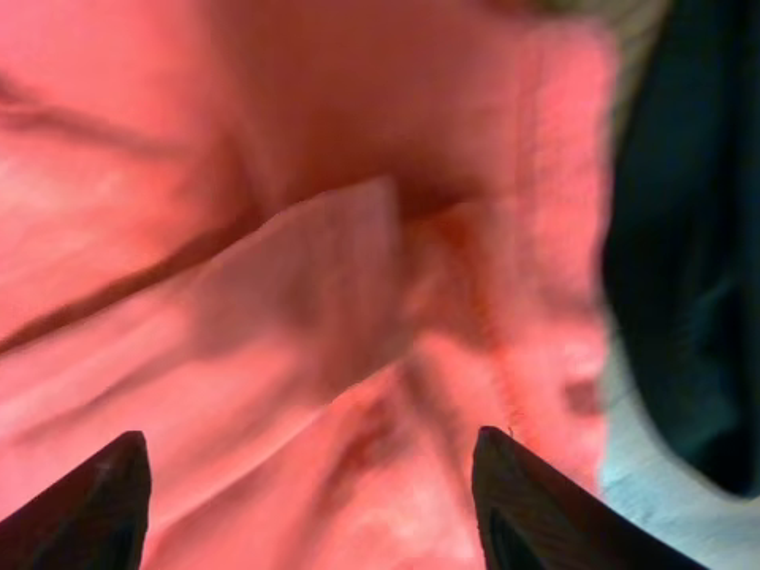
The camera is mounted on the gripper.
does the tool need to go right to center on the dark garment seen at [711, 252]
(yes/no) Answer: yes
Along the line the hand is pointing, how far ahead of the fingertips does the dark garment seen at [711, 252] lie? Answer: approx. 37 mm
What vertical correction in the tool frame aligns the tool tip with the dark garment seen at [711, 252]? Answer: 29 mm up
